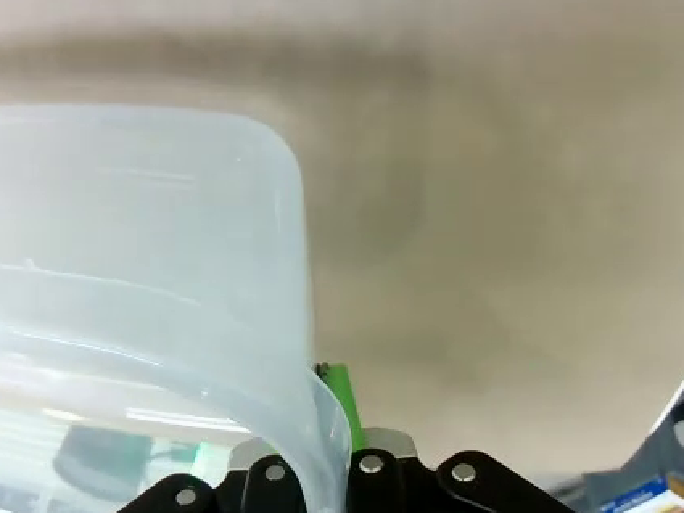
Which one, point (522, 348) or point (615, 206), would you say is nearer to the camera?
point (615, 206)

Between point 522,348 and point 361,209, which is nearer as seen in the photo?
point 361,209

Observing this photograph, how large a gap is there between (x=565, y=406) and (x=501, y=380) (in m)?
0.04

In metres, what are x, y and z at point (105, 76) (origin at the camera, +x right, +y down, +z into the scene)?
(-0.070, -0.054, 0.159)

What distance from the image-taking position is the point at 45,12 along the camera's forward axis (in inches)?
5.72

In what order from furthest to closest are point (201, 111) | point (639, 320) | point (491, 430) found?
1. point (491, 430)
2. point (639, 320)
3. point (201, 111)

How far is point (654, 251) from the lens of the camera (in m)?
0.18

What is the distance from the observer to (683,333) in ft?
0.68

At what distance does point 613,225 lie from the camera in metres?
0.18

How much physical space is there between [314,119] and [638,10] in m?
0.10

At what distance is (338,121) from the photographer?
0.16 metres

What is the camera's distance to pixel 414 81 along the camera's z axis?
0.504 feet

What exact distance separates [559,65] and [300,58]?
0.231 feet

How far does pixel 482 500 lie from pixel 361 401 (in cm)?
15.6

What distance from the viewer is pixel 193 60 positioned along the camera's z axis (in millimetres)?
155

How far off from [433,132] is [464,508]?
105 mm

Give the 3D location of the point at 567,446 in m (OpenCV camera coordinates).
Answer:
(0.111, 0.092, 0.263)

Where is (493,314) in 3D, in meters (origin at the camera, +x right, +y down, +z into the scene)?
(0.055, 0.021, 0.208)

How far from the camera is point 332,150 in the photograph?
0.17 m

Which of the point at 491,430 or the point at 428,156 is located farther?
the point at 491,430

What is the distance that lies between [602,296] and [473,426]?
0.302 feet

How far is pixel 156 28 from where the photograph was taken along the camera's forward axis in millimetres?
148

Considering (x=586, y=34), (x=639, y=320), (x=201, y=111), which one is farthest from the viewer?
(x=639, y=320)
